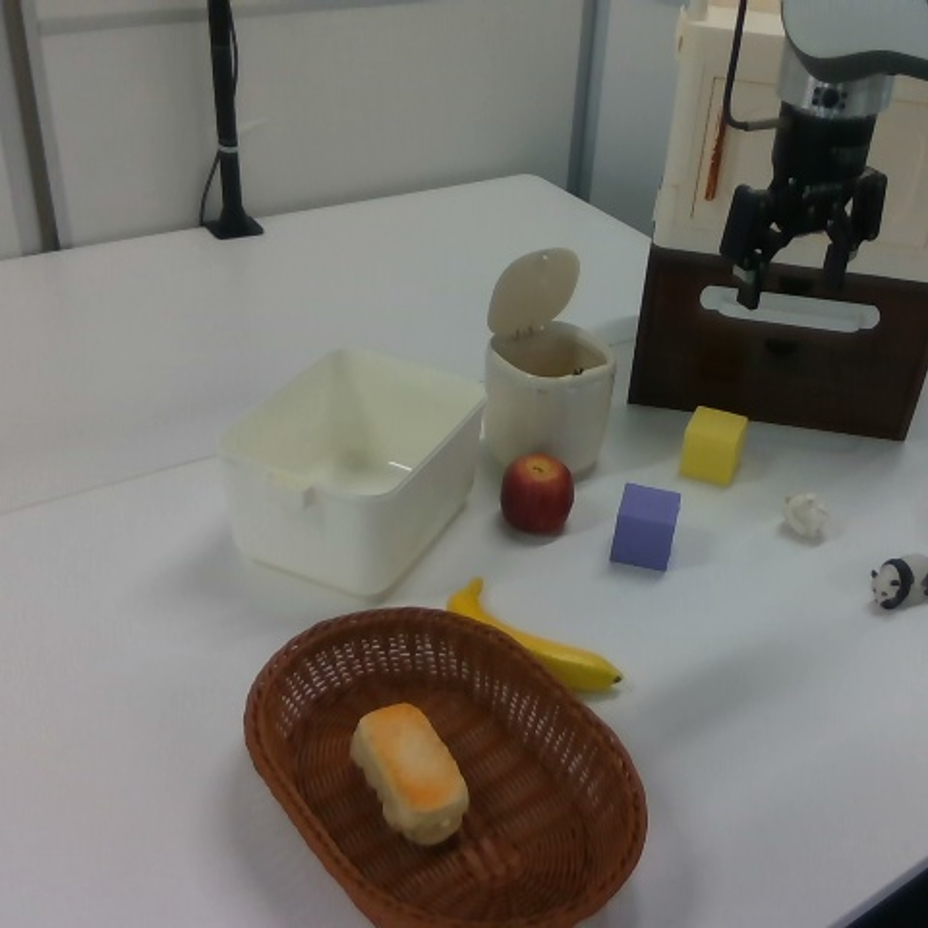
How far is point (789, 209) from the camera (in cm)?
94.7
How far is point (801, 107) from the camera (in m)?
0.907
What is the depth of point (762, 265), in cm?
96.2
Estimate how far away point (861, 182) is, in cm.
97.9
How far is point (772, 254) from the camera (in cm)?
96.3
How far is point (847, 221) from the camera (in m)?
0.978
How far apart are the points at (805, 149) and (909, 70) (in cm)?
19.8
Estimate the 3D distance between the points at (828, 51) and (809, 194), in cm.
20.8
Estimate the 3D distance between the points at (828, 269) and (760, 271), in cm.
9.4
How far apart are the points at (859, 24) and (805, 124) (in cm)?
17.9
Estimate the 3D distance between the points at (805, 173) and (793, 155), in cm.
1.6
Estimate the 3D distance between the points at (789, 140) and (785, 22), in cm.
15.9
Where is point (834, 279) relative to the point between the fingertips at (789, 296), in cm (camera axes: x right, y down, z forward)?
4.1, -1.7, 1.0
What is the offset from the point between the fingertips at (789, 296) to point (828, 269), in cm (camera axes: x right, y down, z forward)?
3.6, -2.6, 1.3
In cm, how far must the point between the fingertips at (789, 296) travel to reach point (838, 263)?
5.1
